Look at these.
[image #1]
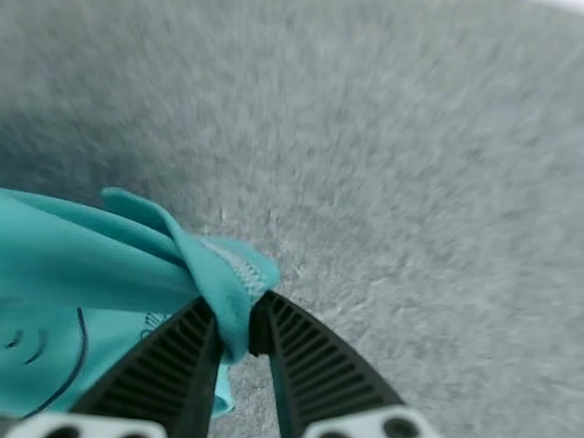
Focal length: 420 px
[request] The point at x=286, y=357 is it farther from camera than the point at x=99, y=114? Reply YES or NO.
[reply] NO.
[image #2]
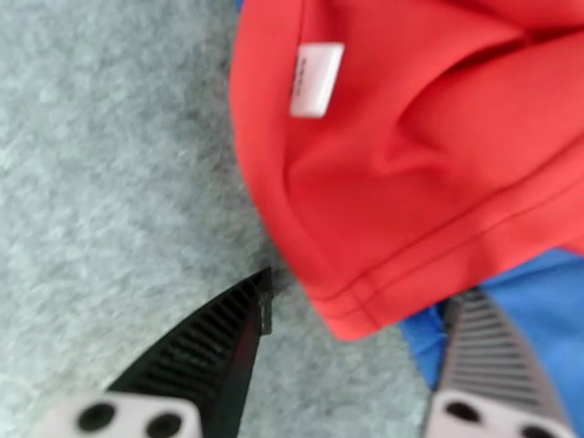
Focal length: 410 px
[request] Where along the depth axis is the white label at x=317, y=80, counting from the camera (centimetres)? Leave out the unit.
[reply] 10.4
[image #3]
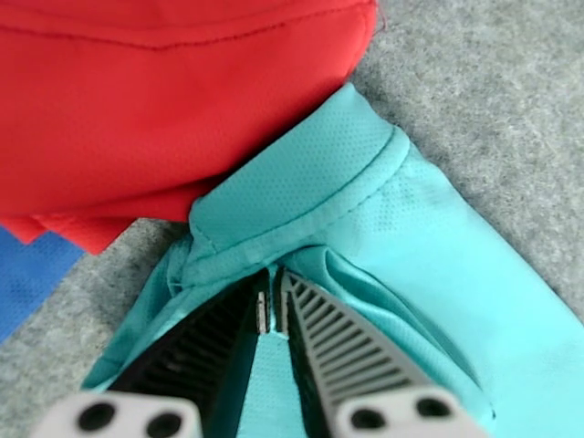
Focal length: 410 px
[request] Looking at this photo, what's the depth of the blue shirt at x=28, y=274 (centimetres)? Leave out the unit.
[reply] 11.9
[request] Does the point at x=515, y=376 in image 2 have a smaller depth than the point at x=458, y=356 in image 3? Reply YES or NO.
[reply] YES.
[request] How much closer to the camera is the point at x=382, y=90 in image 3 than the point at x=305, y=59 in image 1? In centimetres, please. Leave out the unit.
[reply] 18.6
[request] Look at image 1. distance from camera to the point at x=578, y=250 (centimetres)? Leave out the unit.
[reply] 29.3
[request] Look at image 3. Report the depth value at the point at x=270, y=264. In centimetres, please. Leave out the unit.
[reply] 12.3
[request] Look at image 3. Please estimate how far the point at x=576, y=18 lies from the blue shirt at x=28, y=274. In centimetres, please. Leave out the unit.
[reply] 18.8
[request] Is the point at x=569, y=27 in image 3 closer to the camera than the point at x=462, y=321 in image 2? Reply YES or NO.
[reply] NO.
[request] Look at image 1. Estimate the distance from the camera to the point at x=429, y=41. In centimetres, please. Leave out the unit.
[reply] 33.2
